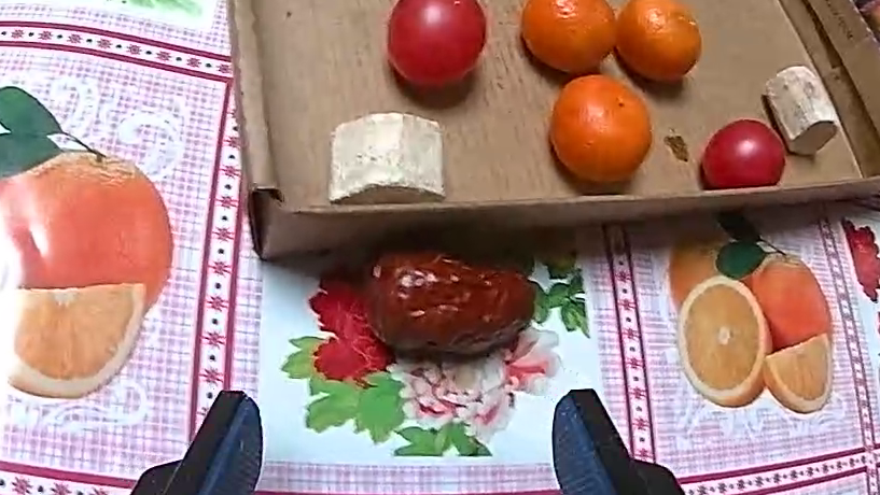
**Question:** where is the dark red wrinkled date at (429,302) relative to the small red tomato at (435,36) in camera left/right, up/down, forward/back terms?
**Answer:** 0.1 inches to the left / 2.9 inches down / 1.1 inches back

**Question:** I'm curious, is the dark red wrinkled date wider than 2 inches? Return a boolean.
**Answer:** false

